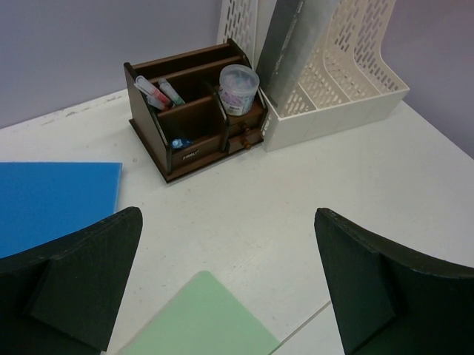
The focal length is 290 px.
Q1. Which half of the picture (left or right) would you mask so that the blue folder at (49, 200) stays visible?
A. right
B. left
A1. A. right

Q2. When the blue folder at (49, 200) is dragged toward the photo's centre, which side of it trails, left or right?
A. left
B. right
A2. A. left

